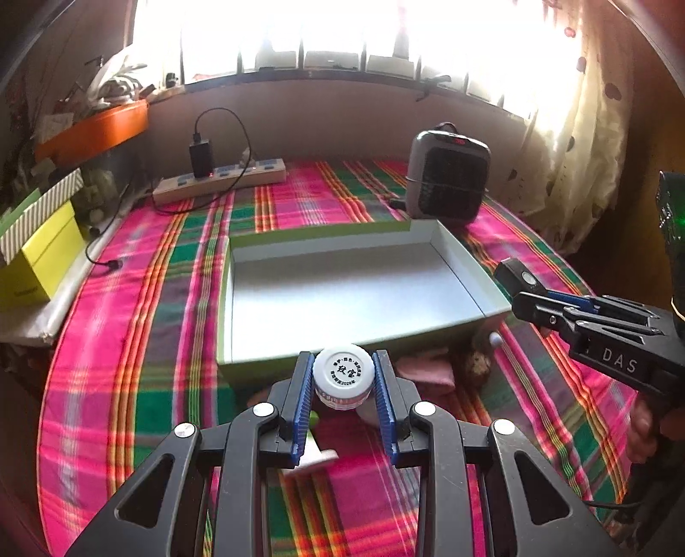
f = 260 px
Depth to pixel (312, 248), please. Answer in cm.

That's 28.2 cm.

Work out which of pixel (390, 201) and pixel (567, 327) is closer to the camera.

Pixel (567, 327), it seems.

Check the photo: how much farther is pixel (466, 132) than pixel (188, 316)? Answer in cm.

Something like 35.0 cm.

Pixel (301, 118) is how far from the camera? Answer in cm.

That's 49.0 cm.

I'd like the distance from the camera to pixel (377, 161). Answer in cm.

57.1 cm, roughly.

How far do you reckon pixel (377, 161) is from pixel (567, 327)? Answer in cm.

It comes to 56.9 cm.

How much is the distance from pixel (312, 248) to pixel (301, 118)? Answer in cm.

Estimated: 40.1 cm.

